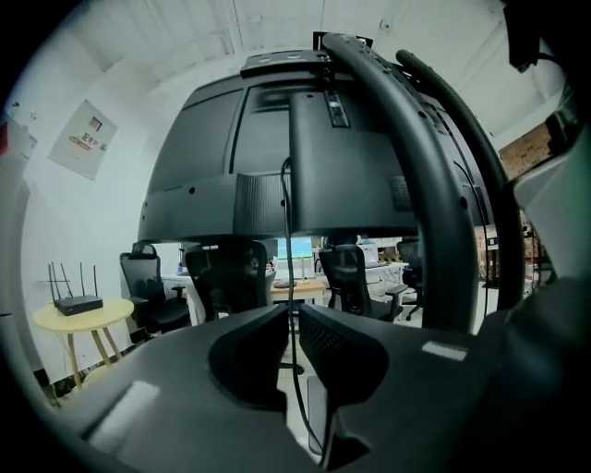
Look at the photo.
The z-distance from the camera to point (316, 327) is 0.081 m.
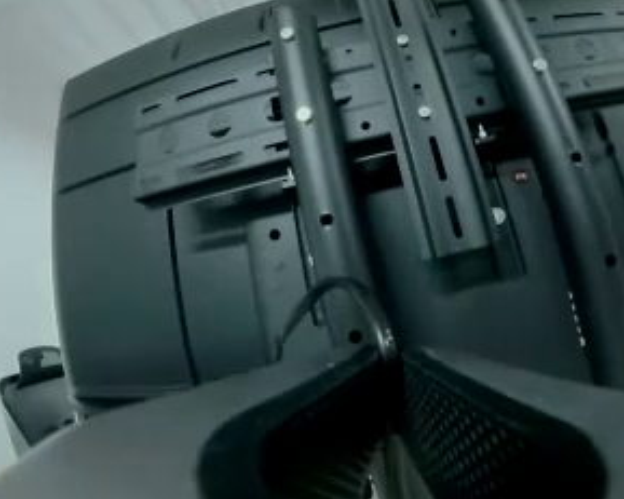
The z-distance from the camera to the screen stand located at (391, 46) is 0.287 m.
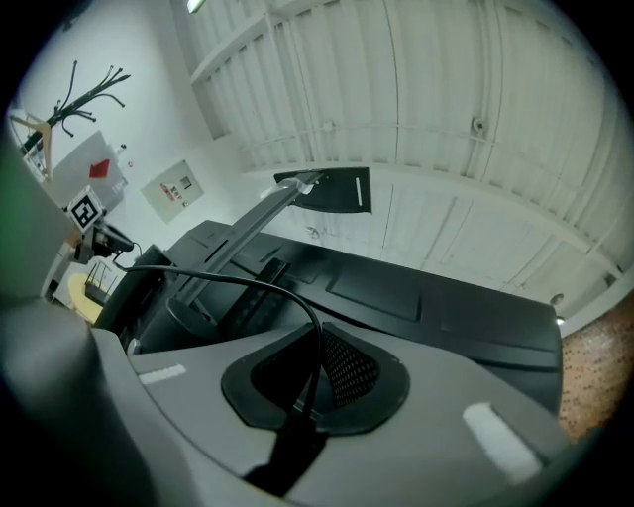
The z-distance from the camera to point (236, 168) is 1.788 m.
